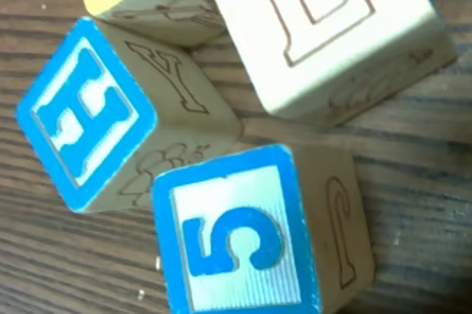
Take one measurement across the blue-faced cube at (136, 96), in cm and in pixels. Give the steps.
Physical size ≈ 4.1 cm
Opposite edges: (43, 163), (191, 58)
Apparent size = √((191 − 43)² + (163 − 58)²) = 181 px
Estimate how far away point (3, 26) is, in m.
0.15
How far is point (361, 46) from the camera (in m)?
0.07
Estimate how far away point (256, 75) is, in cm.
7.8
